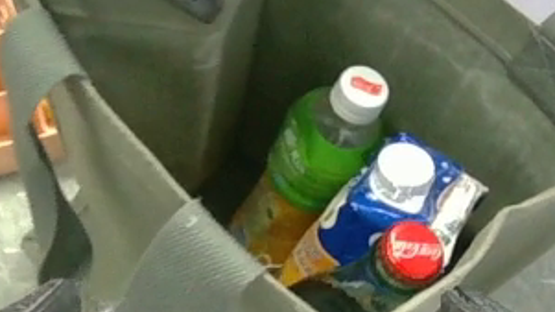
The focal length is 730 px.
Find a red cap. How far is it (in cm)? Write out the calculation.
Pixel: (412, 250)
Opposite edges: (380, 253), (443, 253)
Apparent size = 443 - 380 = 63 px
Real size ≈ 2.6 cm
Distance from the camera = focal length · real size / apparent size = 730 · 2.6 / 63 = 30.1 cm
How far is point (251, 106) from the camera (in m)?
0.56
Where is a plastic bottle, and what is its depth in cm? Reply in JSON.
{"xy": [330, 132], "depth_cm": 42.6}
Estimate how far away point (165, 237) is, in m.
0.27
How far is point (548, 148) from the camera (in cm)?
39.0
